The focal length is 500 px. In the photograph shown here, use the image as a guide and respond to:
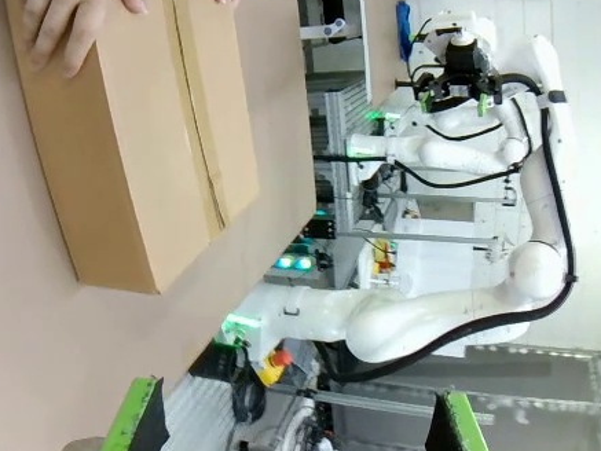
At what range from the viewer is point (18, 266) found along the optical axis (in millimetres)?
411

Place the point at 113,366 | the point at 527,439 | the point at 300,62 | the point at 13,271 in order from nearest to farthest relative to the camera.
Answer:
1. the point at 13,271
2. the point at 113,366
3. the point at 300,62
4. the point at 527,439

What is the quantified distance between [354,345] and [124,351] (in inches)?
21.14

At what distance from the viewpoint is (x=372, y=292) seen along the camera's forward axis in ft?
3.27

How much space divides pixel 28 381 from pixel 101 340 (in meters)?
0.11

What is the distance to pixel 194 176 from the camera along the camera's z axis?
51.0 cm

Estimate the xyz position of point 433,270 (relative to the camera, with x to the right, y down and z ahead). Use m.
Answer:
(0.586, 0.188, 2.130)

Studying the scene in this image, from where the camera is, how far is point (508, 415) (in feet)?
10.87

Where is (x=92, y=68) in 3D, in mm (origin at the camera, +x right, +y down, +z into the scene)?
(-165, -131, 368)

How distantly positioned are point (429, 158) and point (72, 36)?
1689 millimetres

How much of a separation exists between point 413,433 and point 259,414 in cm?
238.9

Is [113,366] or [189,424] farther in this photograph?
[189,424]

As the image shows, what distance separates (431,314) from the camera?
2.985 feet

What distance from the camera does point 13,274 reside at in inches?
15.95

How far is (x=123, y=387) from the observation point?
55.6 cm

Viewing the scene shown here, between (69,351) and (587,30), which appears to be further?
(587,30)

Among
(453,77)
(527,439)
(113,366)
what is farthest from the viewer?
(527,439)

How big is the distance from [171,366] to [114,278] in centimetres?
23.6

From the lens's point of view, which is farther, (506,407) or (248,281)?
(506,407)

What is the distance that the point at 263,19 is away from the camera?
0.88 meters

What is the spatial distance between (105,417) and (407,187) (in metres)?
2.58

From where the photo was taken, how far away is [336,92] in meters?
1.86

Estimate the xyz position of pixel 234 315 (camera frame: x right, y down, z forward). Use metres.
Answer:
(-0.138, 0.189, 1.030)
